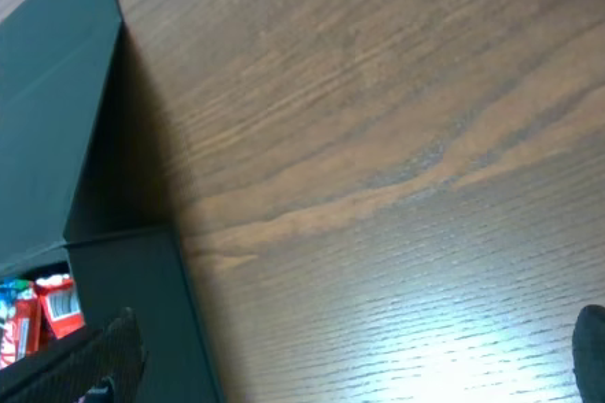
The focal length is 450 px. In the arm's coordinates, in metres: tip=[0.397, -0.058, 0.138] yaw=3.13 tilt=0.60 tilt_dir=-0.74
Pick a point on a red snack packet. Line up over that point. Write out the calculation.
Red snack packet: at (58, 296)
Going straight down, the gripper lands at: (483, 236)
Error right in the picture ~ -0.295 m
Error up in the picture ~ -0.064 m
Picture right, in the arm's axes = (cos(yaw), sin(yaw)) = (cos(3.13), sin(3.13)) = (-1.000, 0.012)
Picture up, in the arm's axes = (-sin(yaw), cos(yaw)) = (-0.012, -1.000)
Move = error right * picture right + error up * picture up = -0.295 * (-1.000, 0.012) + (-0.064) * (-0.012, -1.000) = (0.296, 0.060) m
Target = tip + move = (0.397, -0.058) + (0.296, 0.060) = (0.693, 0.002) m
Length of the move = sqrt(0.296**2 + 0.060**2) = 0.302 m
Lined up to begin with (within 0.02 m)? 0.302 >= 0.02, so no
